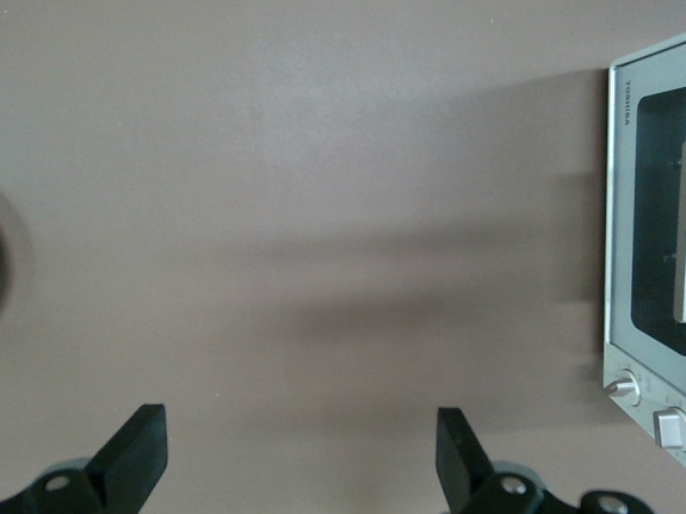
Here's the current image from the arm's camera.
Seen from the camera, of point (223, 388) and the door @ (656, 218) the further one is point (223, 388).
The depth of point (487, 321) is 545 millimetres.
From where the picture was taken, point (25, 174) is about 517 millimetres away.
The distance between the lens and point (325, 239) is 528 millimetres.
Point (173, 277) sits 539 millimetres from the camera.
